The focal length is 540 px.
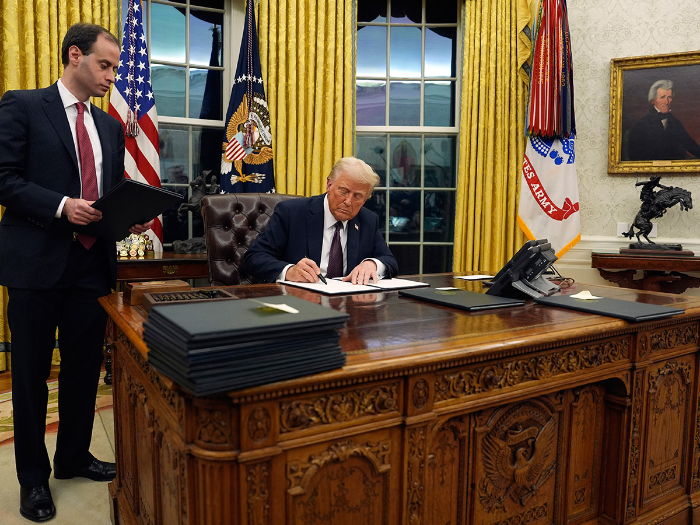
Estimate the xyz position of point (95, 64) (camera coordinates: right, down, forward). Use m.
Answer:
(-0.94, -0.73, 2.00)

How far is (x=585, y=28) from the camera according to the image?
186 inches

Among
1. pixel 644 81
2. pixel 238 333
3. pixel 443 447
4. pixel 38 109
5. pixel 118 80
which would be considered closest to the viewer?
pixel 238 333

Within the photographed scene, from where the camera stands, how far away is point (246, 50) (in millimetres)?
4211

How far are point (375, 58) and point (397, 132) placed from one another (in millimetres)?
705

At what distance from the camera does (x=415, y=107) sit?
5.02 m

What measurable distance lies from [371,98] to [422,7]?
937mm

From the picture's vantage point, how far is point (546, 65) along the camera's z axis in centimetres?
445

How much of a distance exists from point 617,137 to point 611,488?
3.74 meters

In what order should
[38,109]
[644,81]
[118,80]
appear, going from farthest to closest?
[644,81], [118,80], [38,109]

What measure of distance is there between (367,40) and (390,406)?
437 centimetres

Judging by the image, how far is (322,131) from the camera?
178 inches

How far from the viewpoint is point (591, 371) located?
1.60m

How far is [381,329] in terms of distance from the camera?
56.6 inches

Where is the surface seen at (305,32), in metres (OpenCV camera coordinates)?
(-0.36, -1.88, 4.42)

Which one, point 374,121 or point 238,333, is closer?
point 238,333

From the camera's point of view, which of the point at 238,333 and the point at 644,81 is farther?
the point at 644,81

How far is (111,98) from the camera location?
3.80 metres

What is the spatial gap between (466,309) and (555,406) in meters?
0.39

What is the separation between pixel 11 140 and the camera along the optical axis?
1901mm

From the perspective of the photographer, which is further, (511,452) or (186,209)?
(186,209)

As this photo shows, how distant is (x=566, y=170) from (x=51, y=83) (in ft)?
13.2

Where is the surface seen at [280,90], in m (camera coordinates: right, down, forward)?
(-0.56, -1.39, 4.36)
